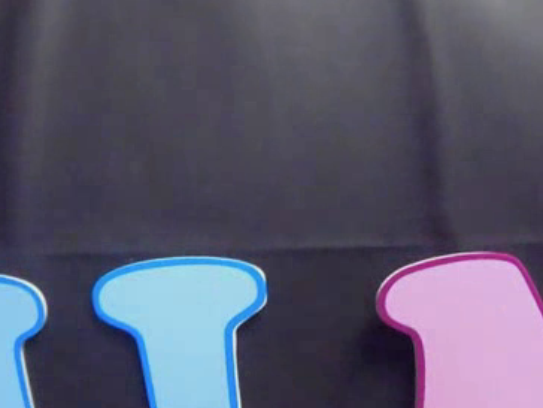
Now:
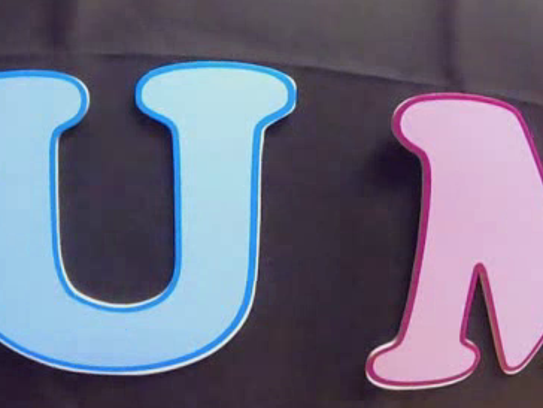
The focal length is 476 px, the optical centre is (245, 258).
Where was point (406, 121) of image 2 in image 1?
[392, 300]
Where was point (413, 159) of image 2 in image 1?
[404, 338]
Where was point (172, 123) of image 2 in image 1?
[136, 331]
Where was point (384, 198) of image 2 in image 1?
[375, 373]
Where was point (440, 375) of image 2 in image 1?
out of view
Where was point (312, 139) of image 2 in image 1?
[289, 324]
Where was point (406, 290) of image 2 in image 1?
out of view
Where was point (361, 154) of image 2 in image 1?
[346, 334]
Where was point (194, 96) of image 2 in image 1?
[156, 300]
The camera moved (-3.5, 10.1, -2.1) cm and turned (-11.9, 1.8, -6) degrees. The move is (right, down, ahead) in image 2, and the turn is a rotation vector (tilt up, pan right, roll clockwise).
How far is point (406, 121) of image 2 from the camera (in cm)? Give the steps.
Match in image 1: (392, 300)
Lens distortion: too large to triangulate
Depth by eye ≈ 37.4 cm
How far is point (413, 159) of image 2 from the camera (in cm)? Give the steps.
Match in image 1: (404, 338)
Lens distortion: too large to triangulate
Depth by eye ≈ 38.4 cm
